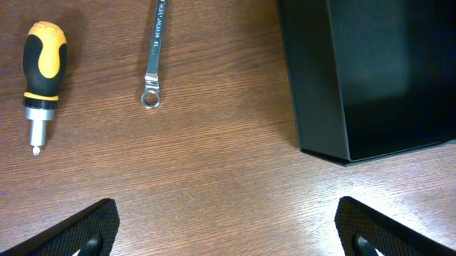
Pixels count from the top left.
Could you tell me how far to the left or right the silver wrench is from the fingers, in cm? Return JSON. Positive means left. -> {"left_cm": 7.2}
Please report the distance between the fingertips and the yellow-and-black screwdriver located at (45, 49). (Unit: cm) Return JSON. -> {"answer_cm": 20.8}
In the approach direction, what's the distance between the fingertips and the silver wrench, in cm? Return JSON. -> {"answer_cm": 14.7}
